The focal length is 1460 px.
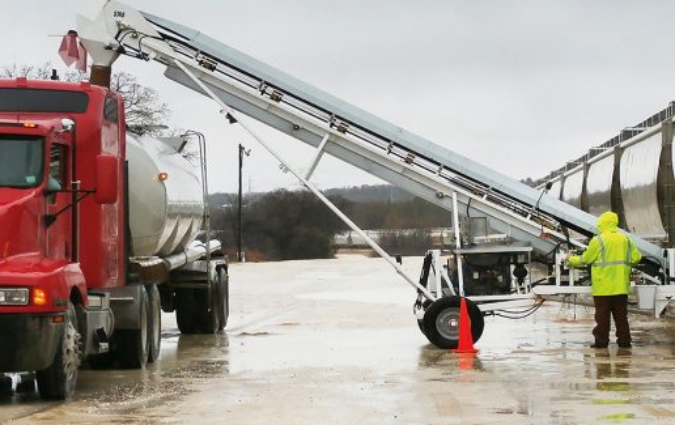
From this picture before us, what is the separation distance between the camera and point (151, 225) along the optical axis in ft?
62.2

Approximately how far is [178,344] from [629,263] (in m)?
7.09

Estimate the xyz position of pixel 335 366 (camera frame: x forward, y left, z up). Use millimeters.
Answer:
(17932, 24, -1901)

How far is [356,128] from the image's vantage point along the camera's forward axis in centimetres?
2135

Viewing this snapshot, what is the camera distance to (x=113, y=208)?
1711cm

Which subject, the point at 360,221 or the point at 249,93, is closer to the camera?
the point at 249,93

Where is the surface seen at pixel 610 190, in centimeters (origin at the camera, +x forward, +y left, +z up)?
(3286, -610, 50)

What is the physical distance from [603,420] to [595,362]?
598cm

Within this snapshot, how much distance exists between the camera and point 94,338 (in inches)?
630

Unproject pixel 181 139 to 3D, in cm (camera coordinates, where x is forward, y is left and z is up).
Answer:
(2274, 245, 115)

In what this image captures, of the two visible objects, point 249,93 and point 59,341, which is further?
point 249,93

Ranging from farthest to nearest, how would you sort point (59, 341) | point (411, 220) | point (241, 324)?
point (411, 220) > point (241, 324) > point (59, 341)

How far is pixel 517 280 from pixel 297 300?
16680mm

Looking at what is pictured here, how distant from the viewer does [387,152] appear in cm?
2134

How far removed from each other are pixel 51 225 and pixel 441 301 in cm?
702

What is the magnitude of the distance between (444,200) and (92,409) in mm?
8942

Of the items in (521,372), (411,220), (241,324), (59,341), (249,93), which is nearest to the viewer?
(59,341)

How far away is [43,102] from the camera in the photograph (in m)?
16.2

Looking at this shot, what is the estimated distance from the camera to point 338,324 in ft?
87.7

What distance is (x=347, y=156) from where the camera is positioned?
2143 cm

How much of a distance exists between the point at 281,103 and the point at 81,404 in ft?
26.3

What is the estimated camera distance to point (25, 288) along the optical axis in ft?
45.2

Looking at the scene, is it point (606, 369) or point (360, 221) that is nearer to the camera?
point (606, 369)
